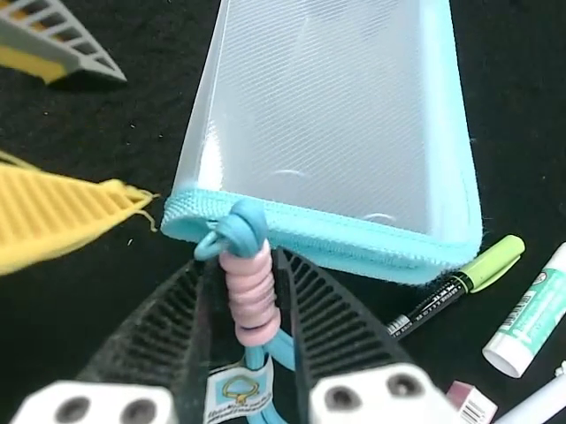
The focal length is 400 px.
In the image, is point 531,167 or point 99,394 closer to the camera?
point 99,394

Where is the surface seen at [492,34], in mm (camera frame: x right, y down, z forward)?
(143, -115, 269)

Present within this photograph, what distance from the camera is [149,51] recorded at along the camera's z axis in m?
0.220

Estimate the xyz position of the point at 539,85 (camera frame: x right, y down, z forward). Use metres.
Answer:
(0.174, -0.080, 0.266)

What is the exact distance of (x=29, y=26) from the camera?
99 mm

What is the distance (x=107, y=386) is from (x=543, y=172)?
270mm

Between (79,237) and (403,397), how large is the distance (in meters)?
0.078

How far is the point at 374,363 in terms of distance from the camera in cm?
8.3

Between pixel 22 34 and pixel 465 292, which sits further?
pixel 465 292

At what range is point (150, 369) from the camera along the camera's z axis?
0.267 ft

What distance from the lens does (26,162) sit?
197 mm

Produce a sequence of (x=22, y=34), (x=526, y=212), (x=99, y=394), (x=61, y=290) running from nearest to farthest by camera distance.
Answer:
1. (x=99, y=394)
2. (x=22, y=34)
3. (x=61, y=290)
4. (x=526, y=212)

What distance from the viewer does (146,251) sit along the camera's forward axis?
0.198 metres

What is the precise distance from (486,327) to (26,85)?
10.87 inches

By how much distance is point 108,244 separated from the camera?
0.195m

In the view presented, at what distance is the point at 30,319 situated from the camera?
0.596ft

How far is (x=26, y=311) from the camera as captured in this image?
7.16 inches

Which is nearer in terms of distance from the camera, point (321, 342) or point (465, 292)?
point (321, 342)

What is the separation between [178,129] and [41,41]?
111 mm

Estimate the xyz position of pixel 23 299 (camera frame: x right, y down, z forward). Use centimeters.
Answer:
(-11.5, 4.2, 18.3)

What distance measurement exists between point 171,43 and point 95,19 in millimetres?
42

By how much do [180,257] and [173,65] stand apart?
4.14 inches

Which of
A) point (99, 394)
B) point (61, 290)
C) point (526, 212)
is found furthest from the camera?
point (526, 212)
